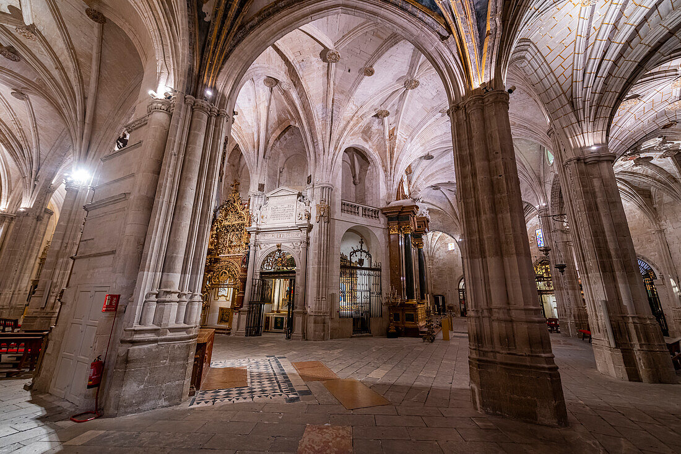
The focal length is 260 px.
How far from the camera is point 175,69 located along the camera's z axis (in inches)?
207

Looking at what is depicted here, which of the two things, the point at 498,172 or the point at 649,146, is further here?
the point at 649,146

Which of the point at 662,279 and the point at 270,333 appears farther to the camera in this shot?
the point at 662,279

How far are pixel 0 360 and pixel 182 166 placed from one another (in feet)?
23.0

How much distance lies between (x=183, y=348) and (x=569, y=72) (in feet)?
36.0

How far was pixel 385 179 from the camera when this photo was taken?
14.5m

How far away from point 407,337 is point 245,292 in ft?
24.5

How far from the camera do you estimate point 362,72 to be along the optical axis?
36.0 feet

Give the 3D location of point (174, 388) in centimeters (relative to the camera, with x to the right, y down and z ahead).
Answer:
(-249, 242, 391)

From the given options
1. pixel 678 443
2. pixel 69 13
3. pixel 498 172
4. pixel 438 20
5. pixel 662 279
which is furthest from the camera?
pixel 662 279

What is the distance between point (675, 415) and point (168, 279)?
7765mm

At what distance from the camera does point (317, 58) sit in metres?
10.5

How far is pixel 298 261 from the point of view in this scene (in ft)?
37.8

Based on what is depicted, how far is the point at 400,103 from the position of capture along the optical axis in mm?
12805

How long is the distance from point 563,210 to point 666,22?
34.4 feet

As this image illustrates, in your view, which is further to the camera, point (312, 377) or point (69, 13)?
point (69, 13)

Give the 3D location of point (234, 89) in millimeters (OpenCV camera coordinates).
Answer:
(-2384, -3104, 5910)

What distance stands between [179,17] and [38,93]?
916cm

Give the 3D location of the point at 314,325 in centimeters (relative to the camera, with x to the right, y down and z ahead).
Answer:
(-102, 390, 1036)

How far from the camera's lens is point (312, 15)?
6.68m

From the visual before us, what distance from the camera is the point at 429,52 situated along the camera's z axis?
6016 mm

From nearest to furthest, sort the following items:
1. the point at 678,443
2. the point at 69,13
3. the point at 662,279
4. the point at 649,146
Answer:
the point at 678,443
the point at 69,13
the point at 649,146
the point at 662,279

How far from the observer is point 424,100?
12.6m
